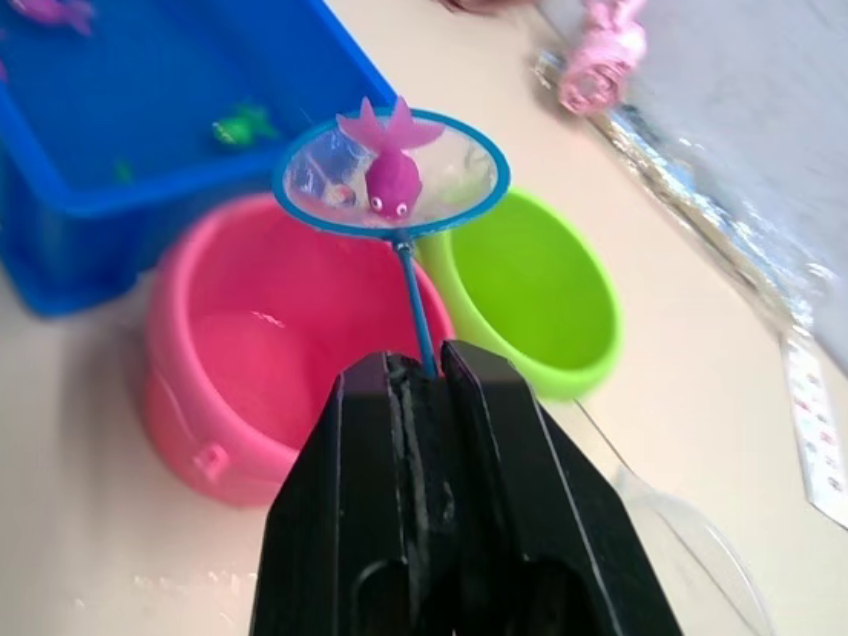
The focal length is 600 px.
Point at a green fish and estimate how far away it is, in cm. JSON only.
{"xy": [239, 131], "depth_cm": 33.5}
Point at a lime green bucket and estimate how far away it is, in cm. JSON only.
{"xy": [526, 291], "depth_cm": 33.6}
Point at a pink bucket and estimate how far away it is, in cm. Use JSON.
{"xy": [267, 304], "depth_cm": 26.7}
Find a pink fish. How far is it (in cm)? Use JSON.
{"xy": [52, 13], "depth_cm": 30.2}
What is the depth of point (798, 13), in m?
0.520
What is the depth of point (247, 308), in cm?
26.7
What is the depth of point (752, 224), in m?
0.594
